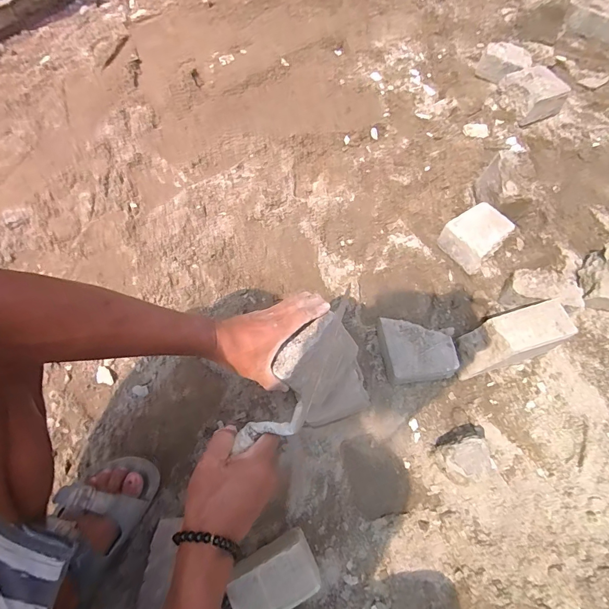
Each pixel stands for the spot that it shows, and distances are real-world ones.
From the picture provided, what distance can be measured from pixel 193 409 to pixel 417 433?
36.8 cm

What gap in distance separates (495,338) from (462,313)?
4.49 inches

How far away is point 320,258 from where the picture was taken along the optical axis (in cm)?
72.1

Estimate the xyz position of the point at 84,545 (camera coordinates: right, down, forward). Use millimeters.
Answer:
(-282, 310, 485)

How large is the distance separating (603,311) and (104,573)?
0.884 meters

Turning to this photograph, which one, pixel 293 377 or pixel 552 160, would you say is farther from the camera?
pixel 552 160

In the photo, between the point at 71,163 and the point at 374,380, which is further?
the point at 71,163

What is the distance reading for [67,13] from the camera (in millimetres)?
950

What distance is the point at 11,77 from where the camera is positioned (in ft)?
2.899

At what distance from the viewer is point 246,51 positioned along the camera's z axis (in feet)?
2.998

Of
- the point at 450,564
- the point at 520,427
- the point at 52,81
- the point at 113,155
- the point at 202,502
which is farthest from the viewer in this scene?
the point at 52,81

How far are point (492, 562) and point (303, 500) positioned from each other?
0.891 feet

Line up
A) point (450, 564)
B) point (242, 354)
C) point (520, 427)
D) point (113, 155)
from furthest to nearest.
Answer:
point (113, 155)
point (520, 427)
point (450, 564)
point (242, 354)

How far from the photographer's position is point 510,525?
1.754 ft

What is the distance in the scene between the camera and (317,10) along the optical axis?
0.964 m

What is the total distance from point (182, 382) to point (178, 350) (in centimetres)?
24.9

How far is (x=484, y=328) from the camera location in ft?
1.886

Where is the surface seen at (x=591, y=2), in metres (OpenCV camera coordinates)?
(0.669, -0.705, 0.882)

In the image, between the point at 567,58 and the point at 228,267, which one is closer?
the point at 228,267

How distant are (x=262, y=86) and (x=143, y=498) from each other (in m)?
0.864

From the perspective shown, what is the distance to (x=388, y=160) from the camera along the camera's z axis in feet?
2.654

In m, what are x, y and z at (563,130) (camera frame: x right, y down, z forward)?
(0.561, -0.376, 0.817)

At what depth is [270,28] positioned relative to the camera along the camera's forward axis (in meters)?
0.941
